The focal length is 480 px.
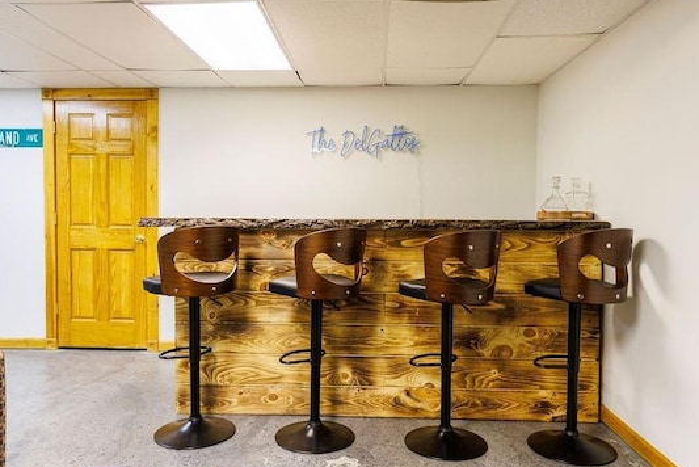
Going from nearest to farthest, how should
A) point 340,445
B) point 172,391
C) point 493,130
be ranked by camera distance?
1. point 340,445
2. point 172,391
3. point 493,130

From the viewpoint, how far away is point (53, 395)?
3402mm

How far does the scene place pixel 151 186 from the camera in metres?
4.53

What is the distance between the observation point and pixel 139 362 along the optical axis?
13.8 ft

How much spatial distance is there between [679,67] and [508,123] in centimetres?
206

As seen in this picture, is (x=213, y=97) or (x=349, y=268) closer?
(x=349, y=268)

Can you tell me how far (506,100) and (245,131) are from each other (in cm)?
246

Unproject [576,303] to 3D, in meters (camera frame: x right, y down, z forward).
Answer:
(1.20, 0.37, 2.53)

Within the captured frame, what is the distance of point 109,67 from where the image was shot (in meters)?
3.90

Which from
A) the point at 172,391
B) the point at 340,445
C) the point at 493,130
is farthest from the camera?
the point at 493,130

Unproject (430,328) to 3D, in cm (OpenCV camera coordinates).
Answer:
(51, 59, 298)

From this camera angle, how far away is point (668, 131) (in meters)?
2.45

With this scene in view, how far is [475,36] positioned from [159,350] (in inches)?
152

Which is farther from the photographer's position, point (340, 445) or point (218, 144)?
point (218, 144)

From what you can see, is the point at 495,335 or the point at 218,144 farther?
the point at 218,144

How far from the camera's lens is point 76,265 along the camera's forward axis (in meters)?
4.63

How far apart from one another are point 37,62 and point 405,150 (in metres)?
3.15

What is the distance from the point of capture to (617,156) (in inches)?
116

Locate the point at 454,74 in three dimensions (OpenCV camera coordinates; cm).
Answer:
(89, -135, 403)

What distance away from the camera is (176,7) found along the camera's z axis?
2804 millimetres

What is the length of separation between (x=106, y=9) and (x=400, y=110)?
2.54 m

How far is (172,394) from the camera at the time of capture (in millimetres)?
3441

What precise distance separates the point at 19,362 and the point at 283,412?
274cm
